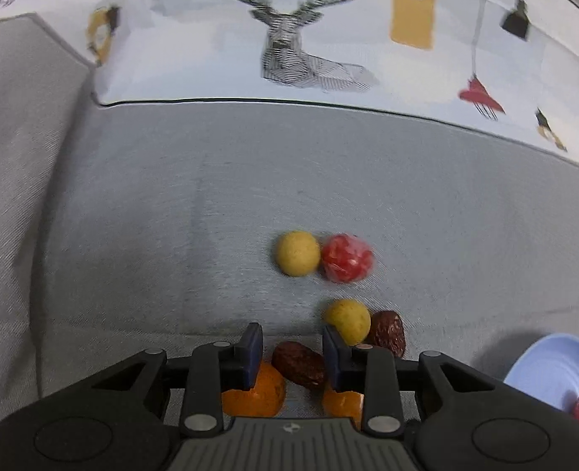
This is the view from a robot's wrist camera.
- the surface at x=464, y=97 vs the surface at x=193, y=255 nearer: surface at x=193, y=255
- pixel of the brown date: x=299, y=364
- far object the surface at x=118, y=177 vs the yellow fruit at x=347, y=320: surface at x=118, y=177
